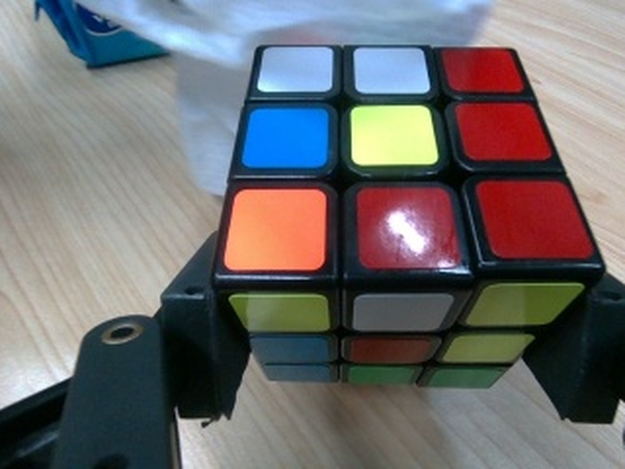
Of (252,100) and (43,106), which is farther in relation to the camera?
(43,106)

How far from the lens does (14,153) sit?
211 mm

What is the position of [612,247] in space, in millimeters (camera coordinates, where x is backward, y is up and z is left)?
(-165, -5, -123)

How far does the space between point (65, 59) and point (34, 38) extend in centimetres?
4.0

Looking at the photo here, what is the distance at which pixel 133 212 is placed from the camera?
0.607ft

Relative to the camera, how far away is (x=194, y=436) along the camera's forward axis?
4.99 inches

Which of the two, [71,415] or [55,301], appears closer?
[71,415]

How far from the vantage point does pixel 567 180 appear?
60 millimetres

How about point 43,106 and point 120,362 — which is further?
point 43,106

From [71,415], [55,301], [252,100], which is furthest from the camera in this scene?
[55,301]

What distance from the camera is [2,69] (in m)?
0.26

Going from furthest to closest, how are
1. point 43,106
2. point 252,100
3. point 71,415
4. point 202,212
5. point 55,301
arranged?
point 43,106 > point 202,212 > point 55,301 > point 252,100 > point 71,415

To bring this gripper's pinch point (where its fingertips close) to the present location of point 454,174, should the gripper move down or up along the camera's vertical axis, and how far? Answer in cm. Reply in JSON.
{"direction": "up", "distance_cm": 1.8}

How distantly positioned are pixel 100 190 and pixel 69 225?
21mm

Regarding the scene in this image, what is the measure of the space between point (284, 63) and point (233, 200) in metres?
0.03

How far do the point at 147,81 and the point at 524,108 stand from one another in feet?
0.76

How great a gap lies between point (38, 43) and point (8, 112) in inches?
2.97

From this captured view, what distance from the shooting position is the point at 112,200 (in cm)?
19.0

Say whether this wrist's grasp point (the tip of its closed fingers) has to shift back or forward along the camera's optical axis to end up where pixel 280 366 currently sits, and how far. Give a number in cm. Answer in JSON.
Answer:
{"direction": "back", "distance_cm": 2.9}

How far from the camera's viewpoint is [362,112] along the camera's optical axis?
0.229 feet

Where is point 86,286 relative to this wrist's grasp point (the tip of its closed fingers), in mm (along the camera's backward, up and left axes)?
(-51, -11, 99)

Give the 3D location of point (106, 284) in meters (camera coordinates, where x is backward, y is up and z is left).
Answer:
(-0.162, -0.019, 0.077)

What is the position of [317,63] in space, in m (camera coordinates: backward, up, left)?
(-0.077, 0.031, -0.001)

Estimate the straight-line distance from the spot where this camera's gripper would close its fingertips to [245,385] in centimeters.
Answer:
5.9

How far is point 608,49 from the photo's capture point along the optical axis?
26.4cm

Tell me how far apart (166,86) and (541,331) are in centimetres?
23.7

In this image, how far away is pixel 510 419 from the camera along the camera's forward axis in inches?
4.96
